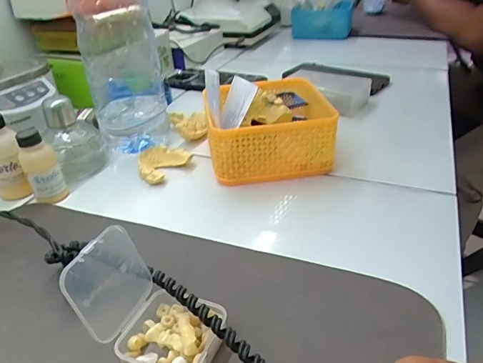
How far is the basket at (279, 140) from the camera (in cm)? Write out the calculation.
Edges: (207, 129), (337, 129)
Actual size ≈ 15.0 cm
Apparent size = 337 − 207 = 130 px
Focal length ≈ 410 px
Depth = focal length × actual size ÷ apparent size = 410 × 15.0 ÷ 130 = 47.3 cm
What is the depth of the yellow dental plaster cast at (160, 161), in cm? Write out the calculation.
Edges: (137, 159), (191, 159)
Actual size ≈ 6.0 cm
Apparent size = 191 − 137 = 54 px
Depth = focal length × actual size ÷ apparent size = 410 × 6.0 ÷ 54 = 45.6 cm
